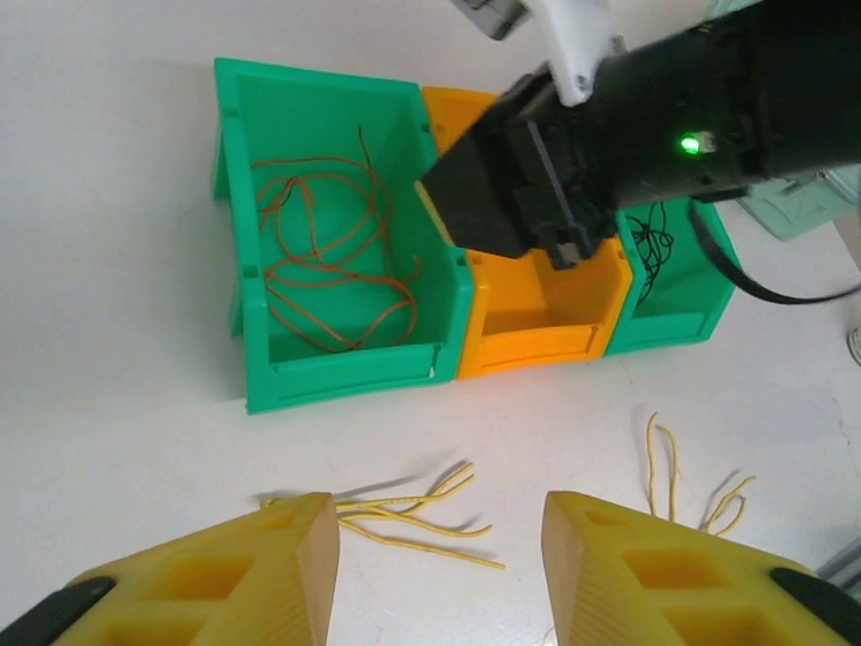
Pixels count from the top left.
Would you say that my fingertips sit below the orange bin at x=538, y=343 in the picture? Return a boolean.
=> True
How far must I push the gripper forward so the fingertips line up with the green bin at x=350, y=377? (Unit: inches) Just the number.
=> 6.9
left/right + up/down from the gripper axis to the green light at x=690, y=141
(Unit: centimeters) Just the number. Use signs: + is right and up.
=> [8.1, 5.1]
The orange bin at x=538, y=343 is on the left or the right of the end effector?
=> right
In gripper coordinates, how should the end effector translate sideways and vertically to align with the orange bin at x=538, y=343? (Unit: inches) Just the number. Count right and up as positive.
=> [2.6, -3.5]
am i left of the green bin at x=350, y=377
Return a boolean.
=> False
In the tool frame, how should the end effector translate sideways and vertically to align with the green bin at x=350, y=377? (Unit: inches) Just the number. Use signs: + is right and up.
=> [-1.8, -3.1]
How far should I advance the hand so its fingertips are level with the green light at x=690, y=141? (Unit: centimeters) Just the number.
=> 10.9
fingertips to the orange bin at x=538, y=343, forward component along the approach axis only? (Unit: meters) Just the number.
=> 0.233
